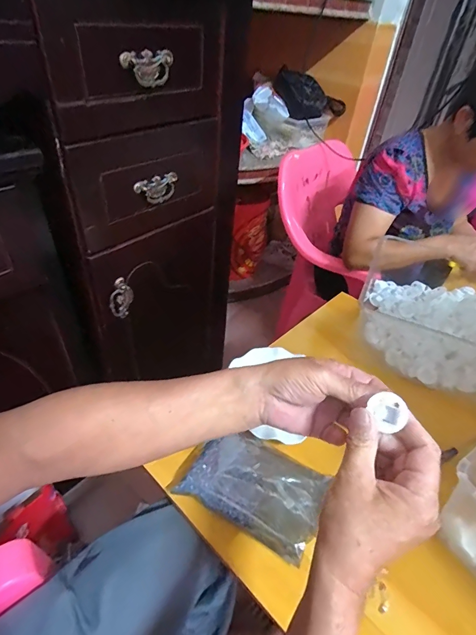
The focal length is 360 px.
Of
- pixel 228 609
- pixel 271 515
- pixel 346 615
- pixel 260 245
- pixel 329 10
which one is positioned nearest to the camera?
pixel 346 615

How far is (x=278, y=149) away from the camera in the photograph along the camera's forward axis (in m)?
1.337

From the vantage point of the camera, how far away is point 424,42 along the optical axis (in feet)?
6.149

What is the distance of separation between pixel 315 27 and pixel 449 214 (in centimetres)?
78.8

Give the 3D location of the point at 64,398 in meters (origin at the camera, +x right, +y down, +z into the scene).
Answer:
(-0.166, 0.077, 0.342)

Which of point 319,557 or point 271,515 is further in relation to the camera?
point 271,515

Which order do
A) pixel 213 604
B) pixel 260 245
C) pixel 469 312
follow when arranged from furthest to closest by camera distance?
pixel 260 245 → pixel 469 312 → pixel 213 604

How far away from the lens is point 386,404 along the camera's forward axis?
0.307m

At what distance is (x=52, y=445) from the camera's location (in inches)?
12.48

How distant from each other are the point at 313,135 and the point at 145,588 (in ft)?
4.663

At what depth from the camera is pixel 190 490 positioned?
1.525 ft

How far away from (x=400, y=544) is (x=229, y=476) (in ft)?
0.864

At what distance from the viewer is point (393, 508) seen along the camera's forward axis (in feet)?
0.848

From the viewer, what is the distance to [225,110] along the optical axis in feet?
2.145

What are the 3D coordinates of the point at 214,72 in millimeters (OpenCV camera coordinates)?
(-39, -401, 587)

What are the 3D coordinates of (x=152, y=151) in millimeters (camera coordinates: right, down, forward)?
(-139, -271, 585)

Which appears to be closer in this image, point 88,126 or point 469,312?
point 88,126

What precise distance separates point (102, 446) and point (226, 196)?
22.78 inches

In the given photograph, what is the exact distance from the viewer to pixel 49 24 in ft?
1.306

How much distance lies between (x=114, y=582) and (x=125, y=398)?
25.9cm

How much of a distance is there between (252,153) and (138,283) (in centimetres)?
82.9

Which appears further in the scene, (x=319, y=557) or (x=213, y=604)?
(x=213, y=604)

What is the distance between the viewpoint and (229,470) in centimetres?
48.9
